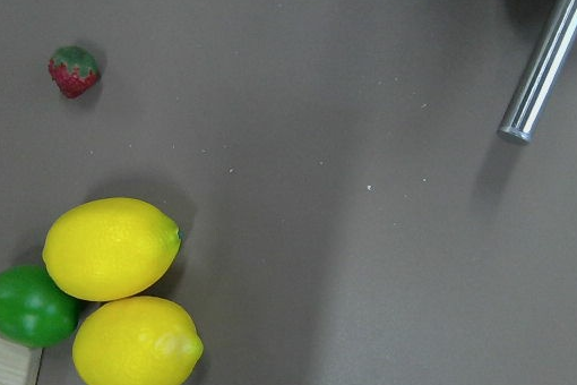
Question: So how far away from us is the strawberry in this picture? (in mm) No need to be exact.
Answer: That's 356 millimeters.

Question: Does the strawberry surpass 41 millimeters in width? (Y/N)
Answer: N

